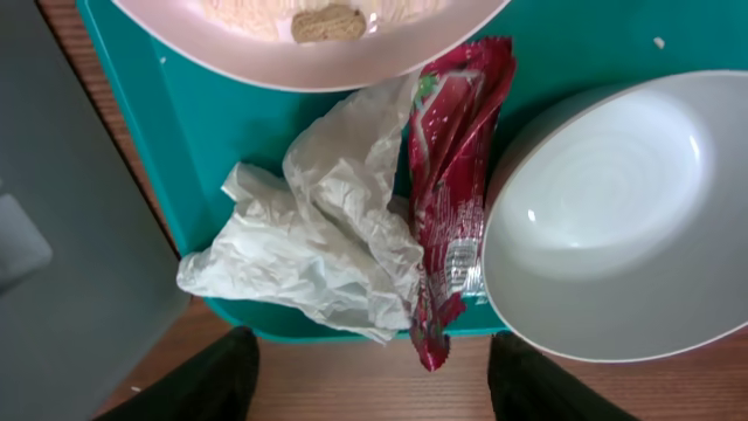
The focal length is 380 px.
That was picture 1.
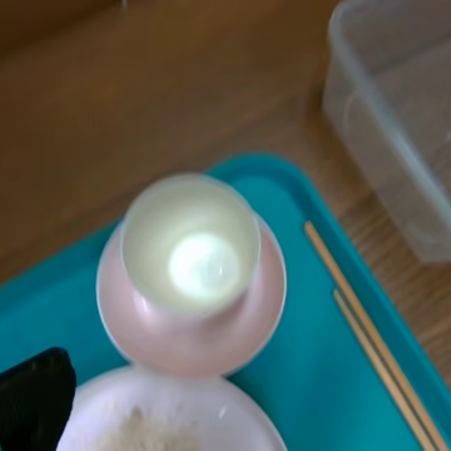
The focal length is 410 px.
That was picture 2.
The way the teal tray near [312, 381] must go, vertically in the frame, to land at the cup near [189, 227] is up.
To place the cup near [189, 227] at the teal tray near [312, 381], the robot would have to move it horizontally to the right in the image.
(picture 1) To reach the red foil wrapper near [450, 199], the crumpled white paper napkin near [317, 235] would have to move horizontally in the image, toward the right.
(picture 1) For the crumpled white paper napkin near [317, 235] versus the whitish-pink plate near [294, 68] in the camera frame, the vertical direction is down.
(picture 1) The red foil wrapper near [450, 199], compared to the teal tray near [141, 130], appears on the right side in the image.
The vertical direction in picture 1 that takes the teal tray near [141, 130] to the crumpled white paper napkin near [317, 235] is down.
